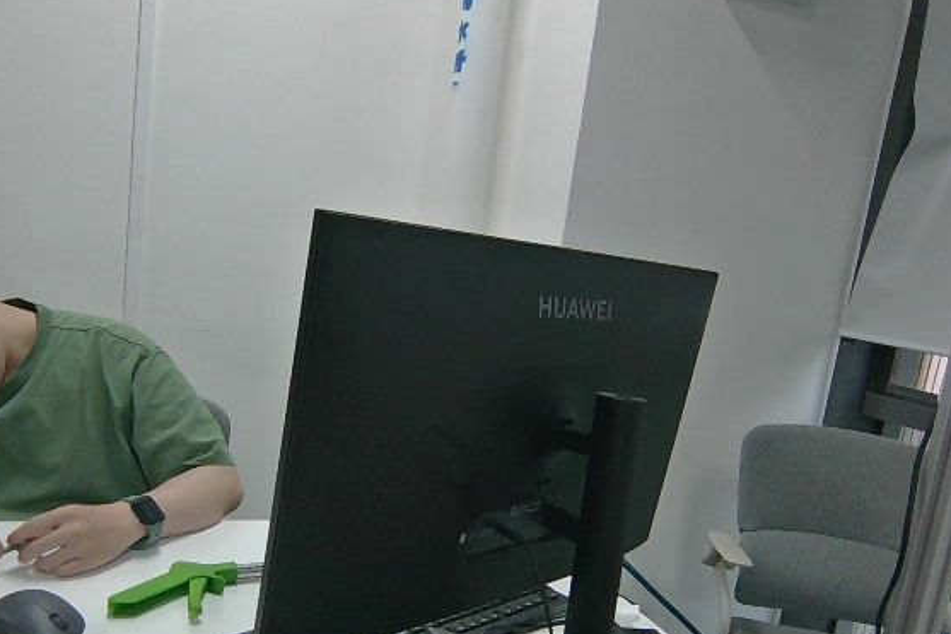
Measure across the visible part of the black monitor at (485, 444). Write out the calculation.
Physical span ≈ 30.9 cm
Endpoints: (460, 610), (516, 242)
Apparent span = √((516 - 460)² + (610 - 242)²) = 372 px
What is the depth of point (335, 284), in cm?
50.0
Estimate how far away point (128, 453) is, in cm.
120.4
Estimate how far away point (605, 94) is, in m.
1.812
